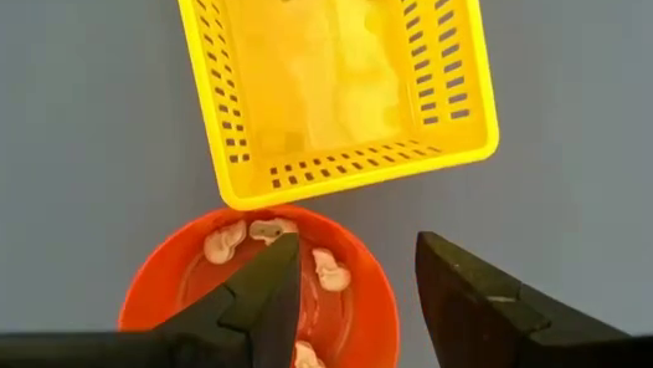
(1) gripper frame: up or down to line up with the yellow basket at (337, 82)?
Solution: up
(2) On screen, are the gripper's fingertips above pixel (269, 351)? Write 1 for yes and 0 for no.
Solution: 1
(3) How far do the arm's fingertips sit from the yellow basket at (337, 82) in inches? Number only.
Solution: 4.8
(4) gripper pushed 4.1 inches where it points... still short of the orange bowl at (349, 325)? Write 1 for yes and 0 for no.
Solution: 0
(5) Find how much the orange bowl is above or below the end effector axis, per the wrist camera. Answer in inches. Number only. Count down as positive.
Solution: +3.3
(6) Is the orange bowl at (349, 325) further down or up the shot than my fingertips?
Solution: down
